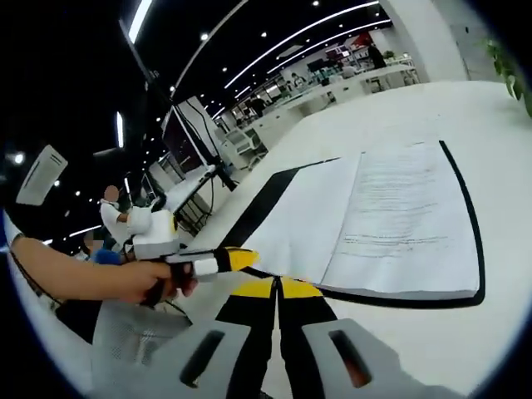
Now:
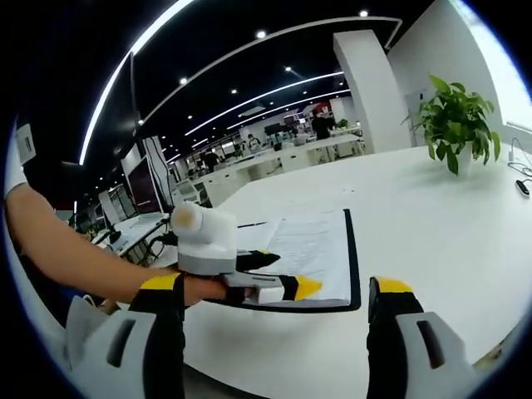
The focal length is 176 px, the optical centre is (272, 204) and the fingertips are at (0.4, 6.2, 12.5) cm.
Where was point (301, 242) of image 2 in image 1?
[400, 184]
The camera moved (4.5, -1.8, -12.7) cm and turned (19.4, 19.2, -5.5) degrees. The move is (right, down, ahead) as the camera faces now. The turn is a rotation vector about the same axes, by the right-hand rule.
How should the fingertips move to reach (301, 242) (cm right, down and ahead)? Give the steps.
Same point in image 1: (400, 184)
Lens distortion: too large to triangulate
Depth by eye: about 38.6 cm
Right of the camera: about 6.4 cm
Down from the camera: about 8.6 cm
From the fingertips = (right, down, depth) - fingertips = (6.4, 8.6, 38.6) - (0.4, 6.2, 12.5) = (6.0, 2.4, 26.1) cm
Would the fingertips close on that exact spot? no
